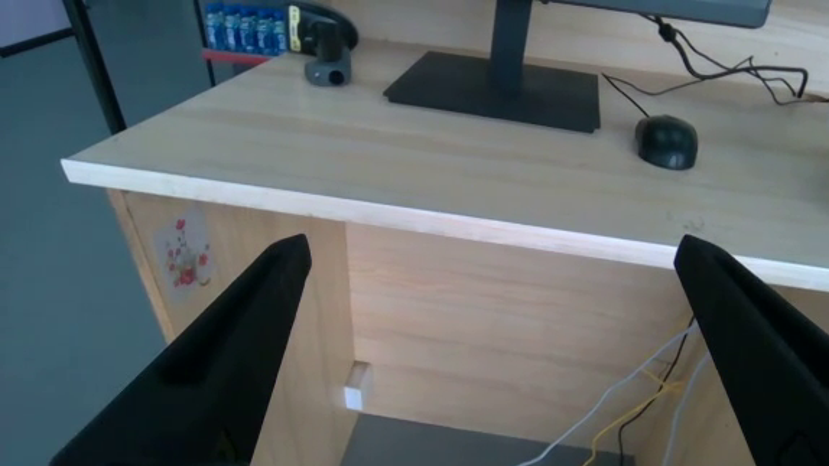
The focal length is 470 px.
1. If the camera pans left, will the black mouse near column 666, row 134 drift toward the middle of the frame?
No
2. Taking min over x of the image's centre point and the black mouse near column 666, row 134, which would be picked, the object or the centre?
The centre
